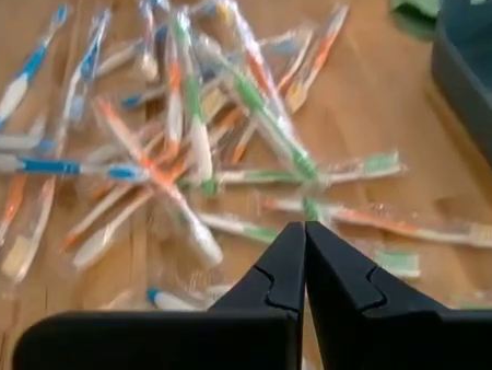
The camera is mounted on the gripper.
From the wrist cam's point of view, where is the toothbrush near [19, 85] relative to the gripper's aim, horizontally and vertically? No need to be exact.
left: 27 cm / up: 1 cm
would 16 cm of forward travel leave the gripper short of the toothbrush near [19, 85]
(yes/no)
yes
